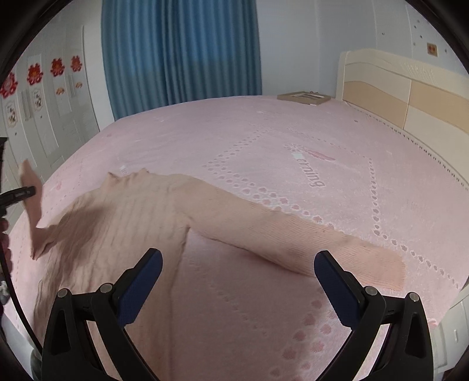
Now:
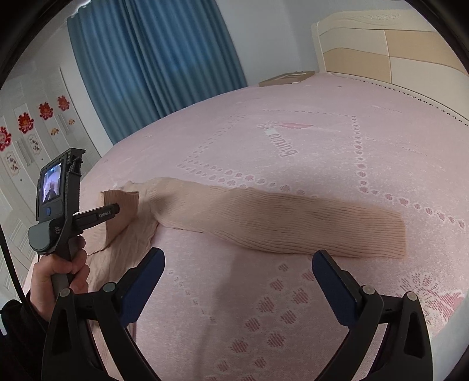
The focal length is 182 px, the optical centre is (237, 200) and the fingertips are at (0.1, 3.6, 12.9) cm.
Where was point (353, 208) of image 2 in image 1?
[369, 247]
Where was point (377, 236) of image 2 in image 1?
[384, 272]
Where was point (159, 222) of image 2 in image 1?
[191, 227]
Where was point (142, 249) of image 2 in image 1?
[170, 253]
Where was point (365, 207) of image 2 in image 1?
[377, 247]
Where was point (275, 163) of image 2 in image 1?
[306, 192]
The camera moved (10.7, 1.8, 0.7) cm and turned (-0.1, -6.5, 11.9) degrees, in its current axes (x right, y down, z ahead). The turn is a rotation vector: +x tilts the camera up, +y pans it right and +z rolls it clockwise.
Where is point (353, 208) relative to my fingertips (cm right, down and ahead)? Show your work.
Match in image 1: (369, 247)
Lens distortion: too large to triangulate
Depth ≈ 19.9 cm
Right of the camera ≈ 14.8 cm
Down from the camera ≈ 1.0 cm
Offset = (right, down, depth) - fingertips = (14.8, 1.0, 19.9) - (0.1, 3.6, 12.9) = (14.7, -2.6, 7.0) cm
Is that point where the fingertips would close? no
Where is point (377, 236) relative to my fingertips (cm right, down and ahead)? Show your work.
Match in image 1: (384, 272)
Lens distortion: too large to triangulate
Depth ≈ 16.2 cm
Right of the camera ≈ 16.2 cm
Down from the camera ≈ 4.2 cm
Offset = (right, down, depth) - fingertips = (16.2, 4.2, 16.2) - (0.1, 3.6, 12.9) = (16.1, 0.6, 3.3) cm
Is that point where the fingertips would close? no
